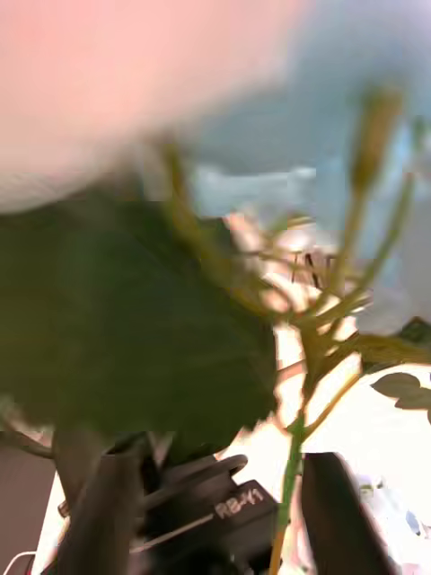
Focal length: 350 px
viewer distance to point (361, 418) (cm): 51.4
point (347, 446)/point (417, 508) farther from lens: point (347, 446)
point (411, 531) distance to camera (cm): 29.0
